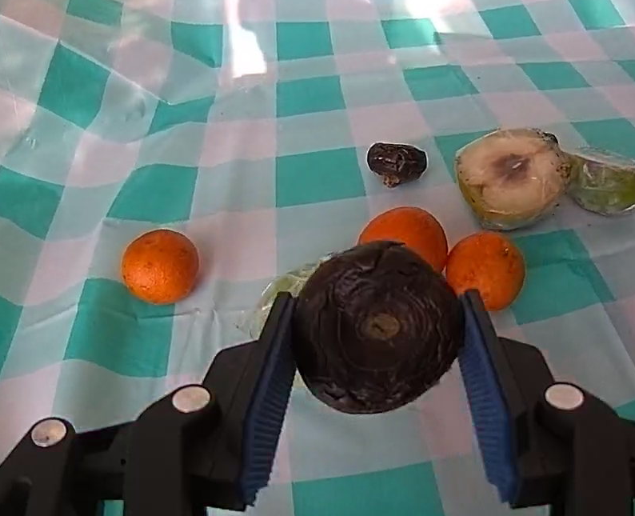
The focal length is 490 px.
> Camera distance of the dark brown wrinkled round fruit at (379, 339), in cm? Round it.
11 centimeters
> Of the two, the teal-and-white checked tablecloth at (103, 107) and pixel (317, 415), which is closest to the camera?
pixel (317, 415)
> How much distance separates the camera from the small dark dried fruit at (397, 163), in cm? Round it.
28 centimeters
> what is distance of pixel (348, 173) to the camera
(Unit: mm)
322 millimeters
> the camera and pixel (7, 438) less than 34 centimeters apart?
yes
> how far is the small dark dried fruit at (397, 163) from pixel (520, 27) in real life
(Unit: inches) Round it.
12 inches
